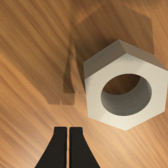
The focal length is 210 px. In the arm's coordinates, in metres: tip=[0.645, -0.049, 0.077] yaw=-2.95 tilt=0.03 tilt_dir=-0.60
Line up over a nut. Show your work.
Nut: at (130, 102)
Spot straight below the gripper: (68, 116)
Gap right in the image ≈ 0.034 m
Gap up in the image ≈ 0.019 m
Image right, in the arm's axes = (cos(yaw), sin(yaw)) = (cos(-2.95), sin(-2.95)) = (-0.982, -0.190)
Image up, in the arm's axes = (-sin(yaw), cos(yaw)) = (0.190, -0.982)
Move = gap right * image right + gap up * image up = 0.034 * (-0.982, -0.190) + 0.019 * (0.190, -0.982) = (-0.030, -0.025) m
Target = tip + move = (0.645, -0.049) + (-0.030, -0.025) = (0.615, -0.074) m
Distance to move = sqrt((-0.030)^2 + (-0.025)^2) = 0.039 m
Lined up before the move (within 0.02 m)? 0.039 >= 0.02, so no
